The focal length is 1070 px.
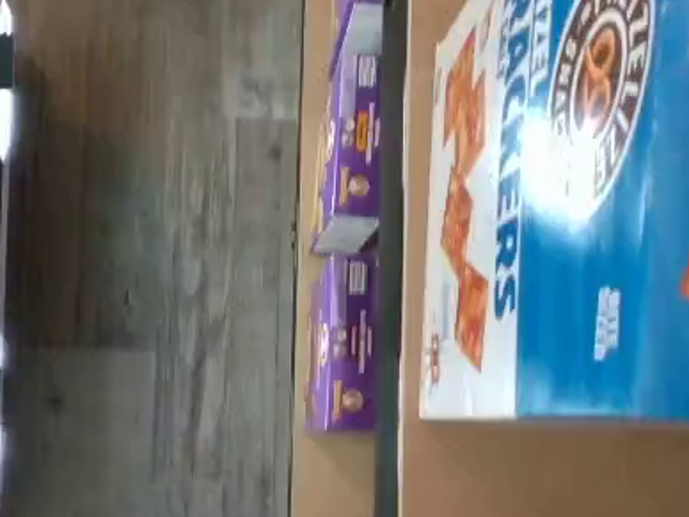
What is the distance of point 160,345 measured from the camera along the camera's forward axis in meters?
1.08

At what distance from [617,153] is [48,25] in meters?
1.01

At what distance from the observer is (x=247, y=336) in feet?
3.59

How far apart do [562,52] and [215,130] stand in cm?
90.1

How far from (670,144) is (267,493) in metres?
0.93

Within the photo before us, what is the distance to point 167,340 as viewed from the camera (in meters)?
1.08

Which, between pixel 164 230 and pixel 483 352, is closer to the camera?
pixel 483 352

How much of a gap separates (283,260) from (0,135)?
37.4 cm

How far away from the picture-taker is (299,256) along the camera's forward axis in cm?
105.9

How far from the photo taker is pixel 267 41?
1146 mm

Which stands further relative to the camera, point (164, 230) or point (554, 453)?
point (164, 230)

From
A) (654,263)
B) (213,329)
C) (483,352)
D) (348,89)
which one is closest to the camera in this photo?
(654,263)

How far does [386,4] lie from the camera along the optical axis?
463 millimetres

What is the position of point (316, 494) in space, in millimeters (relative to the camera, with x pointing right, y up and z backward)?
(-26, -224, -1015)

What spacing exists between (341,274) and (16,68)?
473 mm

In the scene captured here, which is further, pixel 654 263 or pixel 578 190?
pixel 578 190

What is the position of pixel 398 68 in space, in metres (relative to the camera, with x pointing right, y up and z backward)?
(0.022, 0.077, -0.431)

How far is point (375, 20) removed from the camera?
921 mm

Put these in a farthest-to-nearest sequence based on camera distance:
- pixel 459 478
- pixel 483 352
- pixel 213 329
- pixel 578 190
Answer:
pixel 213 329 > pixel 459 478 > pixel 483 352 > pixel 578 190

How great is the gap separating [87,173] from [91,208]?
37 millimetres

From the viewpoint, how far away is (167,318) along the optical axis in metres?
1.09

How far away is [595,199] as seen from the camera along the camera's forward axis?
21.5cm

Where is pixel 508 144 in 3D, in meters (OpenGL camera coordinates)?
(0.043, 0.030, -0.282)
